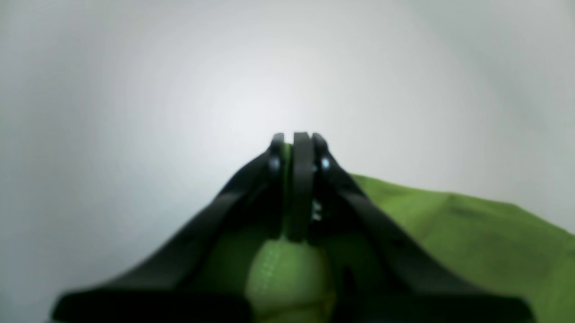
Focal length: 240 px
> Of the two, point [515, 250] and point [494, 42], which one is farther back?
Point [494, 42].
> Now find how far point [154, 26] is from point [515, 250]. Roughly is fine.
24 centimetres.
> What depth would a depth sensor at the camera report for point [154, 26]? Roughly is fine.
14 centimetres.
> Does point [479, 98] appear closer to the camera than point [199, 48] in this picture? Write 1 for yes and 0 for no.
0
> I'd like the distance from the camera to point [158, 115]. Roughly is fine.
12 centimetres.
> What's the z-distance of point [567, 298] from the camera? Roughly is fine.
14 centimetres.
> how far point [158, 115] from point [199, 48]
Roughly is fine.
5 centimetres.
